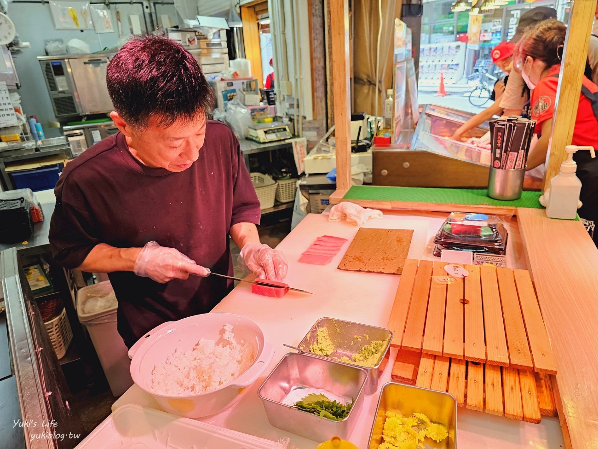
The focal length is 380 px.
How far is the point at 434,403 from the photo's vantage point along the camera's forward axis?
87cm

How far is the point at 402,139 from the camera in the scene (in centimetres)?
266

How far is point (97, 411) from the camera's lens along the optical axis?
7.39ft

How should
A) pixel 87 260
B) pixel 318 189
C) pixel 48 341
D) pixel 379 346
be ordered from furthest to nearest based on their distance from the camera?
pixel 318 189, pixel 48 341, pixel 87 260, pixel 379 346

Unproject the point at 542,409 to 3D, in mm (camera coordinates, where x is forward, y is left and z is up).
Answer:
(854, -544, -413)

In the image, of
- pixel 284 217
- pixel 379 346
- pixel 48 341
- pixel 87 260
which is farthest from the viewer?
pixel 284 217

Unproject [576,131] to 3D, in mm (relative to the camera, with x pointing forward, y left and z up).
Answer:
(2062, -1494, 503)

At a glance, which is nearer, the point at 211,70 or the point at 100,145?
the point at 100,145

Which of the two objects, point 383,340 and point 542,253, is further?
point 542,253

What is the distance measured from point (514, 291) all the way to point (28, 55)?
6.88 m

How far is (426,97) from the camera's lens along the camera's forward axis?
3.69 m

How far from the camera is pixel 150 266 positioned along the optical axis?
1246 millimetres

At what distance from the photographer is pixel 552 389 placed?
901 millimetres

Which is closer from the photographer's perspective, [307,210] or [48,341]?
[48,341]

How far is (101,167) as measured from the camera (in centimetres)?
123

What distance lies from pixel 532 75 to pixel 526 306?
5.43ft

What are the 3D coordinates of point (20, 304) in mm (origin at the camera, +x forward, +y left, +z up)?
(1258, 917, -262)

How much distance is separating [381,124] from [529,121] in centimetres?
126

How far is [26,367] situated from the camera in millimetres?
983

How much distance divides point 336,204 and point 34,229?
71.7 inches

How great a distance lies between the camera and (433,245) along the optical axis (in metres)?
1.69

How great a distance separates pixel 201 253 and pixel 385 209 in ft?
3.49

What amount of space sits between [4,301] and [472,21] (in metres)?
3.61
